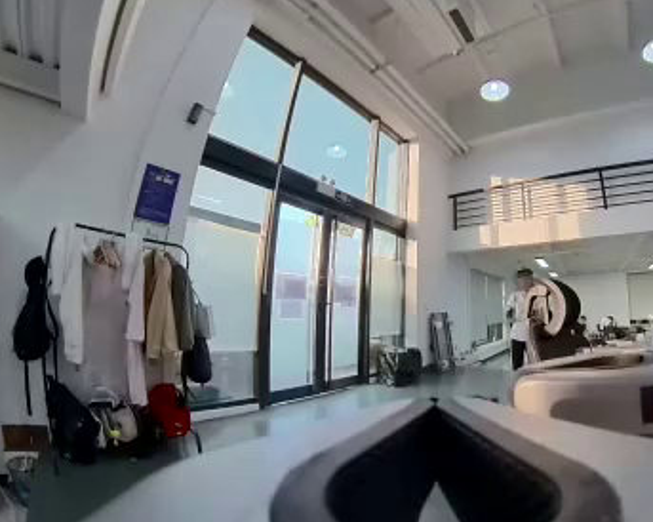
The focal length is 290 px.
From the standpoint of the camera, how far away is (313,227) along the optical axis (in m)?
3.725

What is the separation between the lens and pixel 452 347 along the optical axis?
465.7 centimetres

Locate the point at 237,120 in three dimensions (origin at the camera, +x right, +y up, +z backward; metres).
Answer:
(-1.040, 1.490, -3.111)

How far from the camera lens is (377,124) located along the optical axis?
14.882ft

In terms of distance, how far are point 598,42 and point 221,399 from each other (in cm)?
741.9

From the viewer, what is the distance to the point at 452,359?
4544 mm

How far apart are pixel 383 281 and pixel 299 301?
58.20 inches

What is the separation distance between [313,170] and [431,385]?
3.306 meters

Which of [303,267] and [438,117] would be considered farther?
[438,117]

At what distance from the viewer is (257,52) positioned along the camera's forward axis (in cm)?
323.7

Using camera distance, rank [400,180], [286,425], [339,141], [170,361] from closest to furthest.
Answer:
[170,361] < [286,425] < [339,141] < [400,180]

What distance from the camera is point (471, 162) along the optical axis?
16.711ft

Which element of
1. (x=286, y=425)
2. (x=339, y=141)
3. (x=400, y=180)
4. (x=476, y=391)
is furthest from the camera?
(x=400, y=180)

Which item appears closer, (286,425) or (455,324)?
(286,425)

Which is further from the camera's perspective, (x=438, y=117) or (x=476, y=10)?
(x=438, y=117)

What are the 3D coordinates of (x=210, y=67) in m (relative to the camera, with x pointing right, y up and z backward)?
(-1.267, 1.855, -2.660)

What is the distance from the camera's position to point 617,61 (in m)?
2.656

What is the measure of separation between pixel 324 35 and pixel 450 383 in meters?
5.048

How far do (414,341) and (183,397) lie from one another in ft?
10.956

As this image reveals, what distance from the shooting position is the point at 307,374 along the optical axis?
137.44 inches

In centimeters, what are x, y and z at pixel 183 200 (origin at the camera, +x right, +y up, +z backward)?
(-124.8, 49.8, -254.3)

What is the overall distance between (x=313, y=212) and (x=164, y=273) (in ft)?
6.837

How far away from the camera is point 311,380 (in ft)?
11.486
